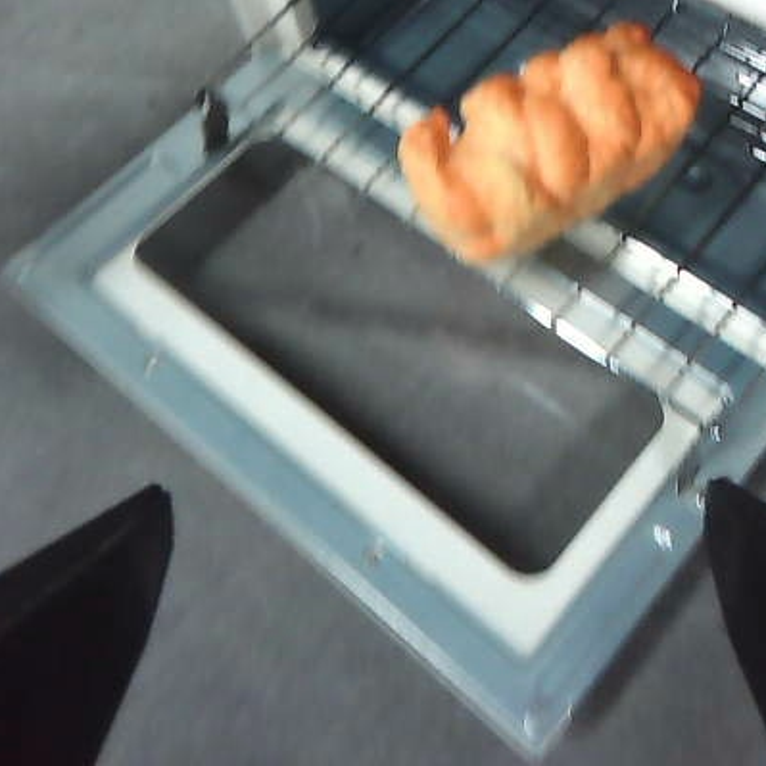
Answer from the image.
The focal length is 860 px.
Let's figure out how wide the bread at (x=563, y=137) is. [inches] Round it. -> 2 in
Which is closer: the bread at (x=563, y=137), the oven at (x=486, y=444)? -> The bread
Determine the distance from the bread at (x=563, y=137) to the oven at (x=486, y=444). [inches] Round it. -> 6 in
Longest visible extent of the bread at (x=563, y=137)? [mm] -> 100 mm
